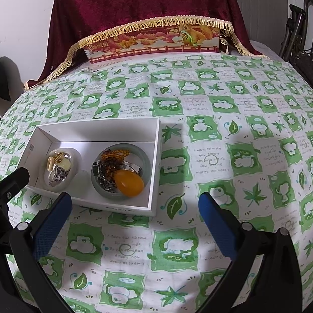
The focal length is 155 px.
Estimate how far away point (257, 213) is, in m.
0.116
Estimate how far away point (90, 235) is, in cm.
14.6
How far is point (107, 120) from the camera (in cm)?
17.3
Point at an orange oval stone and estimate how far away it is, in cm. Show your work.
Location: (128, 182)
Endpoints: (116, 170), (139, 193)
Span in pixels = √((139 - 116)² + (193 - 170)²) = 33 px
Real span ≈ 3.3 cm
Distance = focal length × real span / span in pixels = 155 × 3.3 / 33 = 15.5 cm
